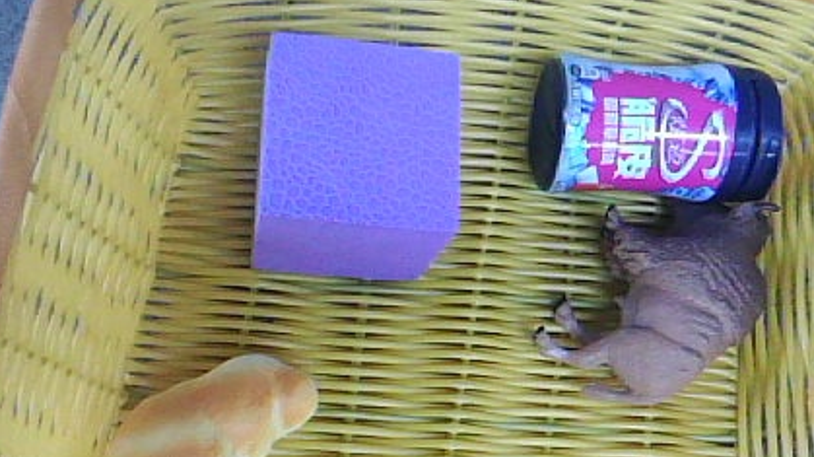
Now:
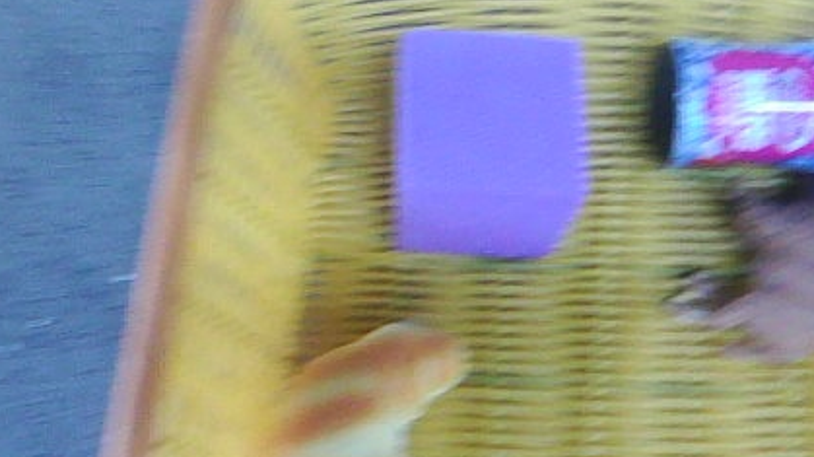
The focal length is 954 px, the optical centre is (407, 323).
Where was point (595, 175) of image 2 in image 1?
[473, 192]
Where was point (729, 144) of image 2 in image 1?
[610, 172]
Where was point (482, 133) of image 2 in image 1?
[346, 159]
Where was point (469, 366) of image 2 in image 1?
[326, 398]
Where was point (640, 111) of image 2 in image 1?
[523, 126]
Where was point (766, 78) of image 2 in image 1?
[652, 106]
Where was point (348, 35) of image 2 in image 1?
[213, 24]
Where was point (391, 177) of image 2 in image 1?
[251, 187]
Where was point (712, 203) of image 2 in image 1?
[590, 227]
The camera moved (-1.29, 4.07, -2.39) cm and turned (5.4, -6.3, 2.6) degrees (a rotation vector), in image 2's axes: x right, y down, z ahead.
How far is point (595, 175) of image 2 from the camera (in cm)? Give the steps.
In image 1: (473, 192)
Lens distortion: small
With the camera's turn undone = (473, 192) rotated by (-5.4, 6.3, -2.6) degrees = (575, 276)
Shift in y = 276 − 175 = 101 px
Pixels from centre = 276 − 323 = -47 px
Depth = (focal length × move down − pixels from centre × move ahead) ÷ shift = (954 × 4.07 − (-47) × (-2.39)) ÷ 101 = (3882.78 − 112.33) ÷ 101 = 3770.45 ÷ 101 = 37.3 cm
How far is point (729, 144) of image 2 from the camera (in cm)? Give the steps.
In image 1: (610, 172)
Lens distortion: small
With the camera's turn undone = (610, 172) rotated by (-5.4, 6.3, -2.6) degrees = (715, 248)
Shift in y = 248 − 144 = 104 px
Pixels from centre = 248 − 323 = -75 px
Depth = (focal length × move down − pixels from centre × move ahead) ÷ shift = (954 × 4.07 − (-75) × (-2.39)) ÷ 104 = (3882.78 − 179.25) ÷ 104 = 3703.53 ÷ 104 = 35.6 cm
